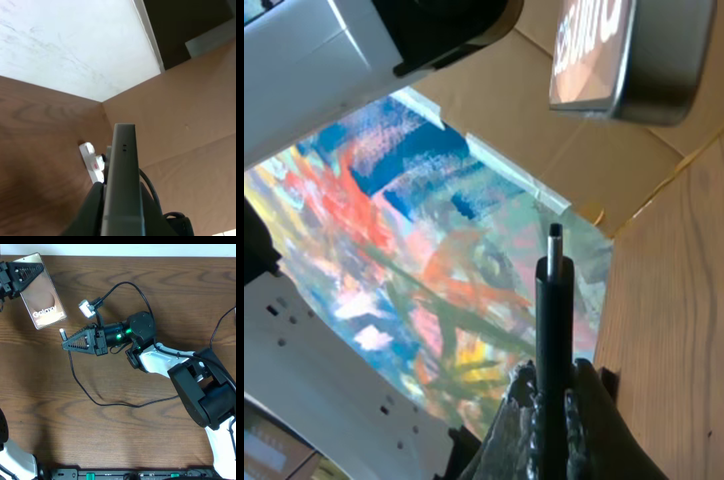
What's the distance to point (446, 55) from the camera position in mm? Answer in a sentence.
The depth of point (446, 55) is 200 mm.
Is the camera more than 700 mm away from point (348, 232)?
Yes.
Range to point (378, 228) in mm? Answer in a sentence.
Point (378, 228) is at a depth of 1053 mm.
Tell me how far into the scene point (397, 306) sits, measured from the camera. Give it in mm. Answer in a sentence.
In camera coordinates, point (397, 306) has a depth of 1194 mm.
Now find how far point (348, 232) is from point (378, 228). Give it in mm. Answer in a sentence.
The direct distance between point (378, 228) and point (348, 232) works out to 89 mm.
